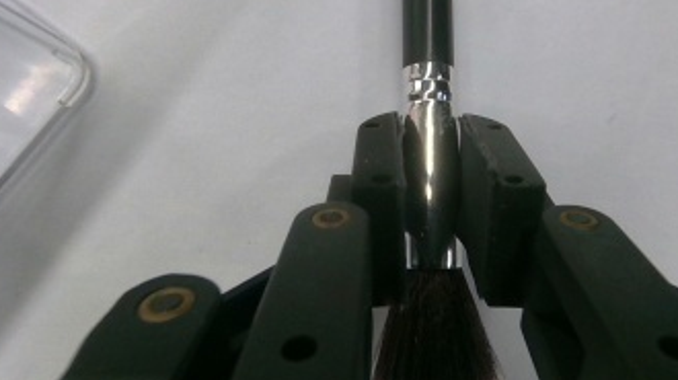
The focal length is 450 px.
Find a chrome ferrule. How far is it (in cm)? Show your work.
Location: (430, 140)
Opposite edges: (431, 62), (431, 268)
Size in the image = 268 − 62 = 206 px
Real size ≈ 4.6 cm
Depth = focal length × real size ÷ size in the image = 450 × 4.6 ÷ 206 = 10.0 cm
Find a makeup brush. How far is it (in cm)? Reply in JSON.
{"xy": [436, 374], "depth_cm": 9.2}
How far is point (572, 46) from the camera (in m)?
0.119
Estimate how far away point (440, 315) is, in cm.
9.5
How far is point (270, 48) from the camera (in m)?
0.113
